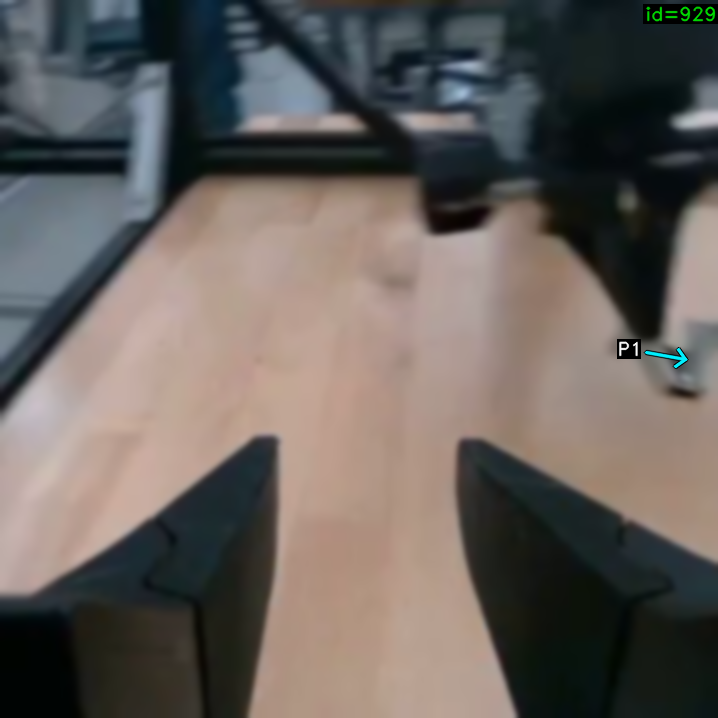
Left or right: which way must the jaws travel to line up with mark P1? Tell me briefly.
Mark P1? right.

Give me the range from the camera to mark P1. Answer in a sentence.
Mark P1 sits about 35.2 cm away.

